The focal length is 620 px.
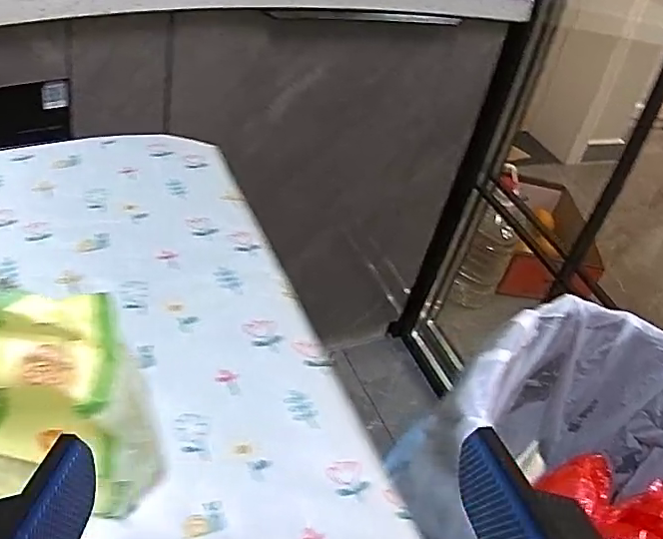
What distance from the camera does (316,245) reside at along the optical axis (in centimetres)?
103.8

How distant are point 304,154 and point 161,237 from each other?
0.518 meters

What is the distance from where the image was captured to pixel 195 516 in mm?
260

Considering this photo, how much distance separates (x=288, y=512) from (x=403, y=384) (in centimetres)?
104.5

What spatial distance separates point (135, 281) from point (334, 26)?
0.519 metres

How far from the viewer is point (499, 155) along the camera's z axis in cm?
106.0

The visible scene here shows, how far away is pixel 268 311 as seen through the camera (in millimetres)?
362

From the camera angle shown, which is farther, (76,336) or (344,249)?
(344,249)

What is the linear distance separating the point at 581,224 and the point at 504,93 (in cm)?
24.5

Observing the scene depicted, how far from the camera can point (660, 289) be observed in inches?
31.18

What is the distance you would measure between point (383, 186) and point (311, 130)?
200mm

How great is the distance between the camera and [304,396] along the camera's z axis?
1.056 ft

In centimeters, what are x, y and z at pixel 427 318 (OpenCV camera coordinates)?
(21.1, 10.7, 132.9)

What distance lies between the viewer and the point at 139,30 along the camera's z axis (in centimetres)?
63.8

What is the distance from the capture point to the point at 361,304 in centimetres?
123.2

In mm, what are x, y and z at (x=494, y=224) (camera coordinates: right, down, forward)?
(321, -89, 1177)

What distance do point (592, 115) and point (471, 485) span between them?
890 millimetres

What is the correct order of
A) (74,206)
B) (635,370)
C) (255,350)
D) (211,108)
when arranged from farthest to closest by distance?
(211,108), (635,370), (74,206), (255,350)

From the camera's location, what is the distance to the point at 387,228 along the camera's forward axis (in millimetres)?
1089

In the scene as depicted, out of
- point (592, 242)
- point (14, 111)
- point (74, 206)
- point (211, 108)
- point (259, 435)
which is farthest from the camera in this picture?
point (592, 242)

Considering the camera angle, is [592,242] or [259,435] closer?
[259,435]

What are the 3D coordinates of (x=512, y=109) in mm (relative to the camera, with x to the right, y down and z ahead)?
(312, -271, 995)
